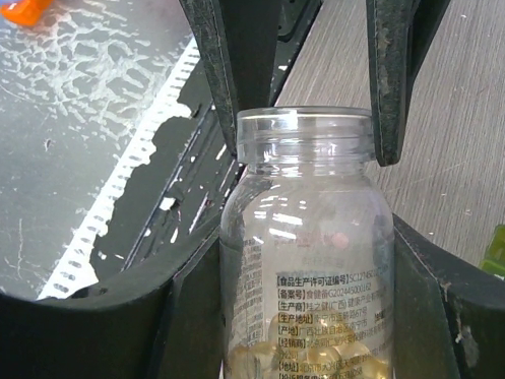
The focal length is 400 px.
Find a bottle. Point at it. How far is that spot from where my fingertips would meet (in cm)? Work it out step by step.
Where the fingertips would meet: pixel (307, 220), depth: about 14.9 cm
Bottle: pixel (306, 228), depth: about 9.5 cm
Ahead = object depth - fingertip depth = 9.5 - 14.9 = -5.4 cm
Right of the fingertips: about 0.0 cm
Down from the fingertips: about -0.5 cm
Total distance = sqrt(ahead^2 + right^2 + down^2) = sqrt((-5.4)^2 + 0.0^2 + (-0.5)^2) = 5.4 cm
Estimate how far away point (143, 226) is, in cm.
35.7
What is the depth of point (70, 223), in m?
0.37
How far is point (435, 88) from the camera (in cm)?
36.9
